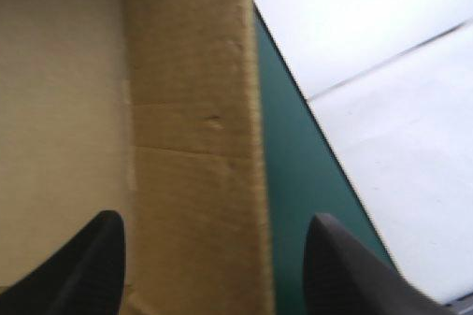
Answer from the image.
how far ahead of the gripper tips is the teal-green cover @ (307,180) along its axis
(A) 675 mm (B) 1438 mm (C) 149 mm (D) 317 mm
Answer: C
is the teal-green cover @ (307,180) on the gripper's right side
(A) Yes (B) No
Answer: A
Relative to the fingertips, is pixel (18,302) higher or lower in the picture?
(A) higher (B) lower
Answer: B
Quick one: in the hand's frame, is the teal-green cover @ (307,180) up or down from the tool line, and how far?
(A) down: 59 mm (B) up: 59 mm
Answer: A
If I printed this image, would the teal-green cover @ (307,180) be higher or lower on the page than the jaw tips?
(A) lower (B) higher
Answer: B
